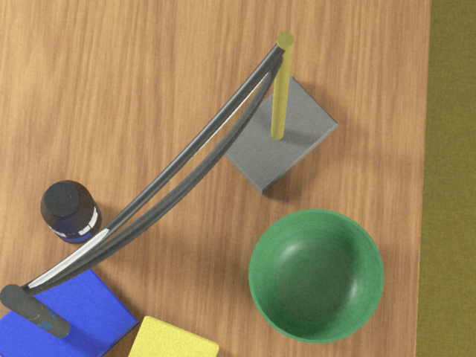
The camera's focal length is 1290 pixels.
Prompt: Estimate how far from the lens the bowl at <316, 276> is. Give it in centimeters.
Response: 118.4 centimetres.

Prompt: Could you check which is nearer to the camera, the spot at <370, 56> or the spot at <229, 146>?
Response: The spot at <229, 146>.

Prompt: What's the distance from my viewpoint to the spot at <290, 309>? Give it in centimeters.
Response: 117.6 centimetres.

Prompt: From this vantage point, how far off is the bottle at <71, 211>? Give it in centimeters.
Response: 110.1 centimetres.

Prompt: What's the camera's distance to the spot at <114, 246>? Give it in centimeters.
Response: 105.8 centimetres.

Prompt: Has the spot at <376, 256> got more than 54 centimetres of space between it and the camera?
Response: Yep.

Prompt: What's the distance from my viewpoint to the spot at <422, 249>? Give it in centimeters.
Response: 201.1 centimetres.

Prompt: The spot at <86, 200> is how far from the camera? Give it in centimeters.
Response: 112.6 centimetres.

